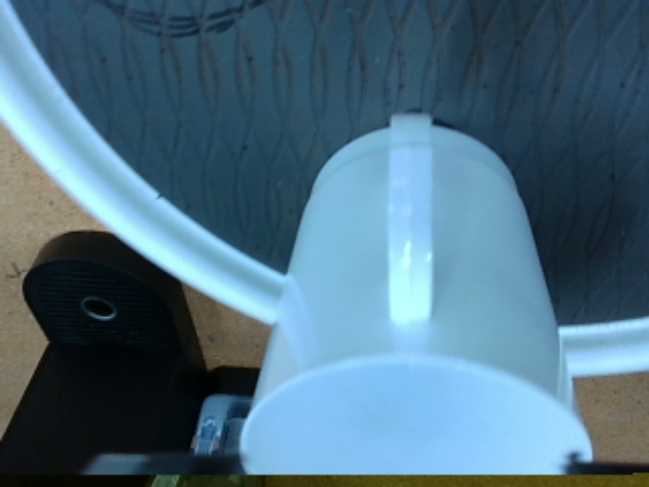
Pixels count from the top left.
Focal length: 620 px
**Question:** The spot at pixel column 67, row 102 — depth? (Unit: centimeters) Number only.
**Answer:** 17.7

**Question:** Work out how far the spot at pixel column 621, row 449 is from the spot at pixel column 497, row 433. (Unit: centimeters) Number only.
**Answer:** 58.8

**Question:** camera to the spot at pixel column 607, row 108 distance pls
(Unit: centimeters) Number only.
**Answer:** 16.3

**Question:** Check whether the distance from the camera to the spot at pixel column 497, row 433 is below 20 centimetres.
**Answer:** yes

**Question:** What is the distance between the camera and the spot at pixel column 621, row 449? (Unit: centimeters) Number only.
**Answer:** 62.8

**Question:** Give the depth of the spot at pixel column 603, row 96 relative to the camera. (Unit: centimeters) Number only.
**Answer:** 16.1

**Question:** What is the distance between the camera and the spot at pixel column 532, row 303? (Unit: centimeters) Number only.
**Answer:** 13.3

**Question:** How far off is the spot at pixel column 92, row 96 from whoever took this picture? (Unit: centimeters) Number only.
**Answer:** 17.6

